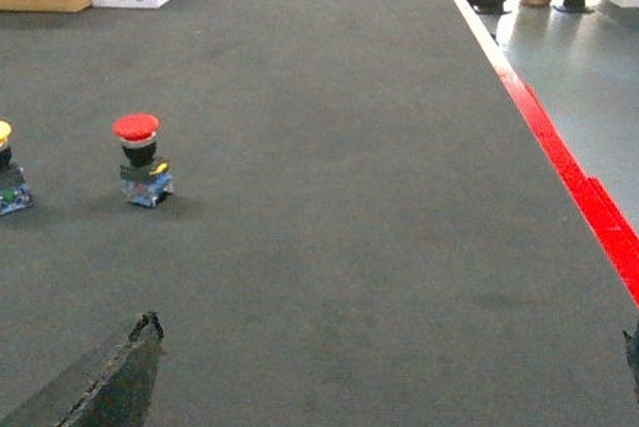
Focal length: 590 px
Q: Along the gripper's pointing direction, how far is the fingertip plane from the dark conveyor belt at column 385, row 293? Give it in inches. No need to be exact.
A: 11 in
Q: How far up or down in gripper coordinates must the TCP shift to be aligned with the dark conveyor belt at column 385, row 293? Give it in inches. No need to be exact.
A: 8 in down
